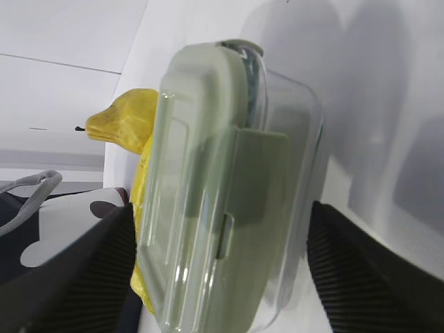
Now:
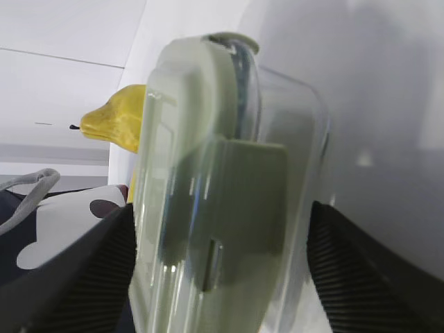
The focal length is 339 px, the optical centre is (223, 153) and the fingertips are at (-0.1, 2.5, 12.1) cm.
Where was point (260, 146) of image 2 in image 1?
[267, 134]
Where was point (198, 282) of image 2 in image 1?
[213, 250]
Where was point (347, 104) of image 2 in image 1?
[338, 101]
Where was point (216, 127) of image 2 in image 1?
[230, 118]
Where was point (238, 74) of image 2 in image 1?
[248, 75]
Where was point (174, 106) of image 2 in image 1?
[190, 103]
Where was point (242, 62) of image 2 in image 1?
[252, 65]
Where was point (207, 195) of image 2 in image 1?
[222, 176]
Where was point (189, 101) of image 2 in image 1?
[205, 98]
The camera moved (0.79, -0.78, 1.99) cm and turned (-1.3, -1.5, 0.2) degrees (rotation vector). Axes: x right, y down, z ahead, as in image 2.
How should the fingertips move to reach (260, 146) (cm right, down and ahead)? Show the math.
In image 1: (267, 134)
Lens distortion: small
Without the rotation = (267, 134) rotated by (1.3, 1.5, -0.2) degrees = (276, 126)
Parallax in y = 126 − 146 = -20 px
Pixels from centre = 126 − 153 = -27 px
Depth = (focal length × move down − pixels from centre × move ahead) / parallax = (339 × (-0.78) − (-27) × 1.99) / (-20) = (-264.42 − (-53.73)) / (-20) = -210.69 / (-20) = 10.5 cm
Right of the camera = (x − centre x) × depth / focal length = (260 − 223) × 10.5 / 339 = 1.1 cm
Down from the camera = (y − centre y) × depth / focal length = (146 − 153) × 10.5 / 339 = -0.2 cm
From the fingertips = (right, down, depth) − fingertips = (1.1, -0.2, 10.5) − (-0.1, 2.5, 12.1) = (1.2, -2.7, -1.6) cm
Would the fingertips close on that exact spot? no
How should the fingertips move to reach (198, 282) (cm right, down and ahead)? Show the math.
In image 1: (213, 250)
Lens distortion: small
Without the rotation = (213, 250) rotated by (1.3, 1.5, -0.2) degrees = (222, 242)
Parallax in y = 242 − 282 = -40 px
Pixels from centre = 242 − 153 = 89 px
Depth = (focal length × move down − pixels from centre × move ahead) / parallax = (339 × (-0.78) − 89 × 1.99) / (-40) = (-264.42 − 177.11) / (-40) = -441.53 / (-40) = 11.0 cm
Right of the camera = (x − centre x) × depth / focal length = (198 − 223) × 11.0 / 339 = -0.8 cm
Down from the camera = (y − centre y) × depth / focal length = (282 − 153) × 11.0 / 339 = 4.2 cm
From the fingertips = (right, down, depth) − fingertips = (-0.8, 4.2, 11.0) − (-0.1, 2.5, 12.1) = (-0.7, 1.7, -1.1) cm
Would the fingertips close on that exact spot? yes
